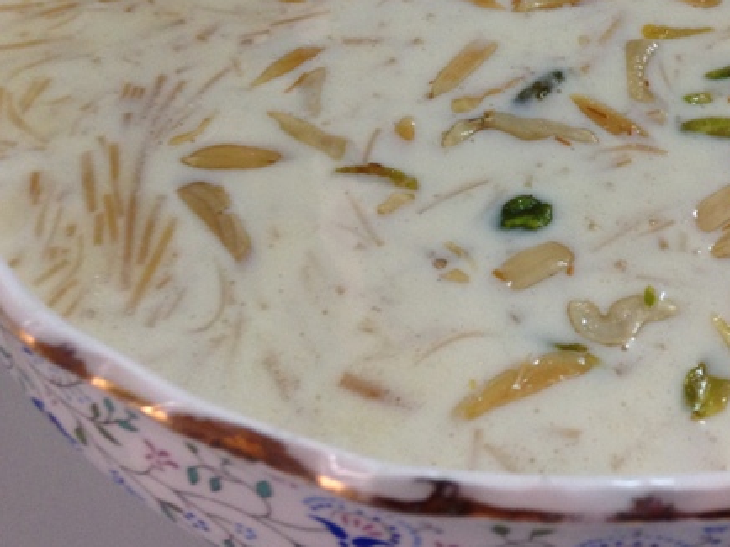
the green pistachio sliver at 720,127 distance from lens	0.331 m
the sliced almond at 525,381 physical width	0.005 m
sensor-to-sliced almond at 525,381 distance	0.292 m
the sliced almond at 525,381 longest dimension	0.023 m
